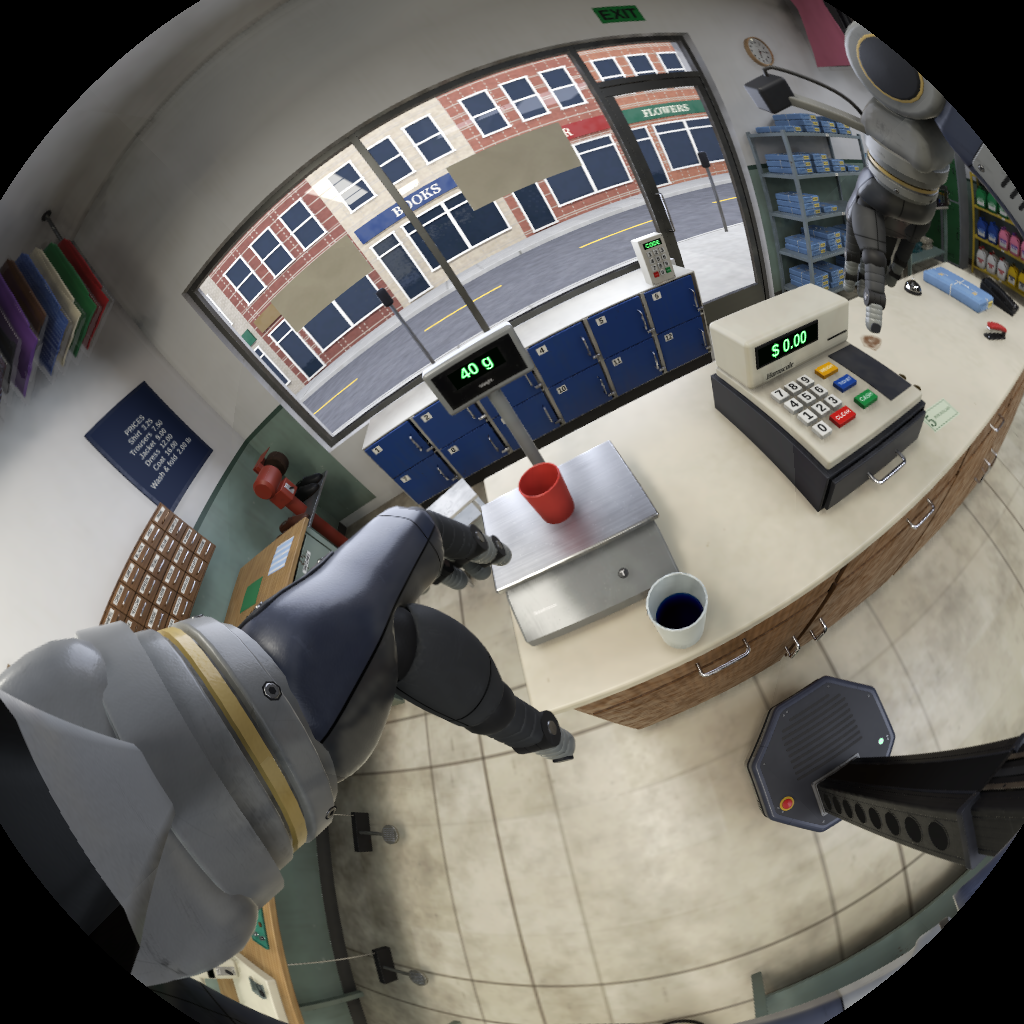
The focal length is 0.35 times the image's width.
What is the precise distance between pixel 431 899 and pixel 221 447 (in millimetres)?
3140

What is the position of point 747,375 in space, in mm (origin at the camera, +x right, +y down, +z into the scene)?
(462, -268, 569)

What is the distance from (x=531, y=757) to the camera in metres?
1.30

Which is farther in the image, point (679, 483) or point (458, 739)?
point (458, 739)

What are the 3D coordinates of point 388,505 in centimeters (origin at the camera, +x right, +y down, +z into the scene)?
(-108.4, -5.7, 304.7)

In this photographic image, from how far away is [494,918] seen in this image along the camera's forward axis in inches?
32.64

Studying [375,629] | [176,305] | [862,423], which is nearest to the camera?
[375,629]

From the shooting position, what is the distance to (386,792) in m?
1.44

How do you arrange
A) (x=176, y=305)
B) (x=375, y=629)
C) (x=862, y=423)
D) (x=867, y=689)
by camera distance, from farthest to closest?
(x=176, y=305) > (x=867, y=689) > (x=862, y=423) > (x=375, y=629)

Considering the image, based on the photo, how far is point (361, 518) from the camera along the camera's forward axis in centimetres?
316.1

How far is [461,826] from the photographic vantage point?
1.20 metres

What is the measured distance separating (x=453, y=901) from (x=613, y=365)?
3.06 m

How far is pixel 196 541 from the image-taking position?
147.0cm

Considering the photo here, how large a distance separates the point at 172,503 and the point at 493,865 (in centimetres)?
259.5

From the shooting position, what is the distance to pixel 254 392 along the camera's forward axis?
211.6cm

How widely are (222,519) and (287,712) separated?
265.6 cm

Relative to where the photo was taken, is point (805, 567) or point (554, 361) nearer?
point (805, 567)

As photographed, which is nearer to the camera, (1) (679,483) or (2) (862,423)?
(2) (862,423)

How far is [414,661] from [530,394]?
2.19 metres

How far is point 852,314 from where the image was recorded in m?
0.69

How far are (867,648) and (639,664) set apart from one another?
4.128ft

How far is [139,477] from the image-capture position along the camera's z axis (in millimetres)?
1317

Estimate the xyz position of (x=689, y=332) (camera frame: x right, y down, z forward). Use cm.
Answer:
(116.4, -117.7, 197.1)
